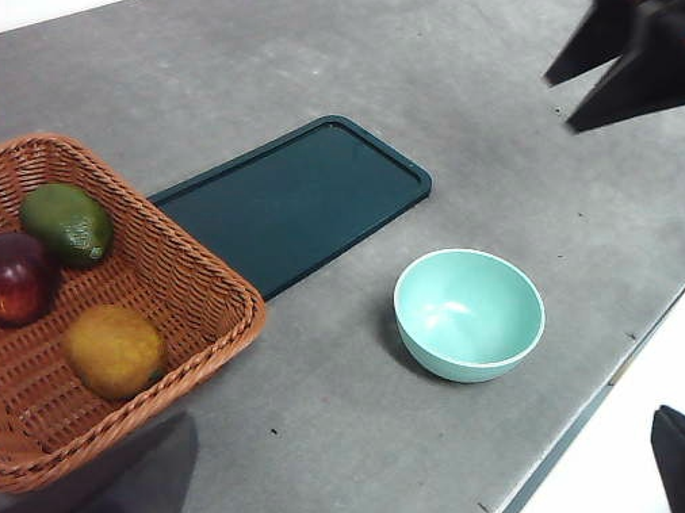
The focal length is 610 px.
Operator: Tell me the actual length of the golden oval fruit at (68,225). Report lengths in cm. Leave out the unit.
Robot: 7.4
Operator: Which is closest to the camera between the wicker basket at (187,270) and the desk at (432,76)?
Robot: wicker basket
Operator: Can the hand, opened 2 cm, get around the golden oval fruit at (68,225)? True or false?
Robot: false
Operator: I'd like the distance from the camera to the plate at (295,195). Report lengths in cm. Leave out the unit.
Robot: 61.2
